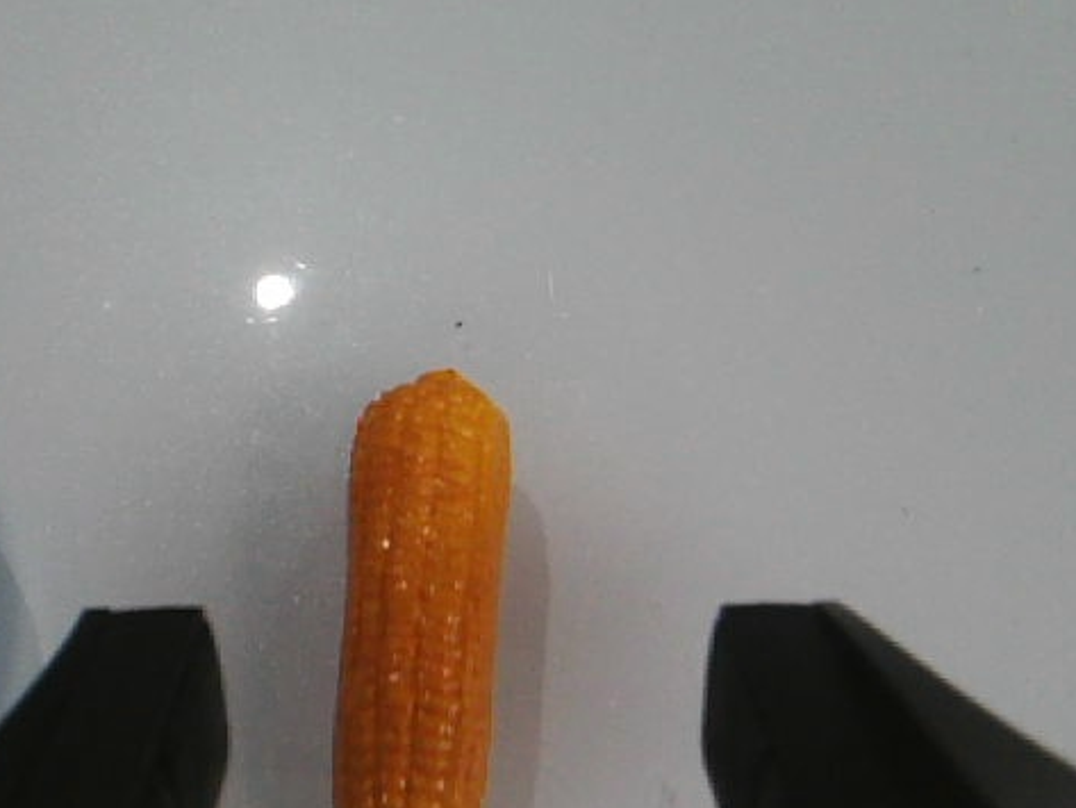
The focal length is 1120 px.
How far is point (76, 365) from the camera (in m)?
0.364
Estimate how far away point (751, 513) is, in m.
0.331
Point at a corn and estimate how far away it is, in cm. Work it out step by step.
Pixel: (431, 449)
Edge pixels: (343, 645), (495, 655)
Apparent span = sqrt((495 - 343)**2 + (655 - 645)**2) = 152 px
Physical span ~ 3.9 cm
Depth = focal length * physical span / apparent span = 1120 * 3.9 / 152 = 28.7 cm
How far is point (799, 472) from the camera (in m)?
0.335
